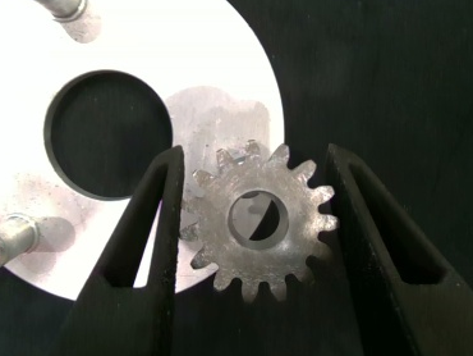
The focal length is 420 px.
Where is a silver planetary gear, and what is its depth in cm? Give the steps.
Pixel: (256, 261)
Endpoints: (251, 300), (267, 160)
Span in pixels = √((267 − 251)² + (300 − 160)²) = 141 px
True span ≈ 3.6 cm
Distance from the camera = focal length × true span / span in pixels = 420 × 3.6 / 141 = 10.7 cm
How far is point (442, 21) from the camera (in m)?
0.159
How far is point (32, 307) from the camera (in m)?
0.177
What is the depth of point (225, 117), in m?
0.159
